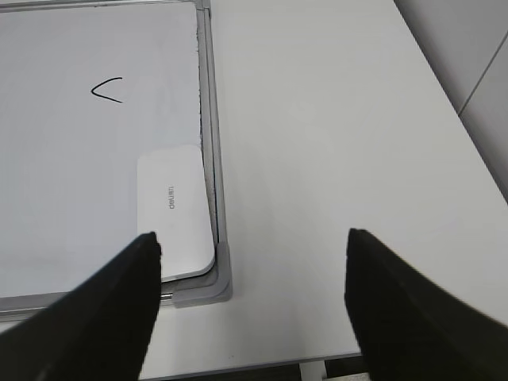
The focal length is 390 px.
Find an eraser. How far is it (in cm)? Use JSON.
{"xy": [175, 210], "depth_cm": 34.7}
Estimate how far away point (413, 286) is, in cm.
8.5
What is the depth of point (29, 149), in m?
0.406
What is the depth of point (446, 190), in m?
0.385
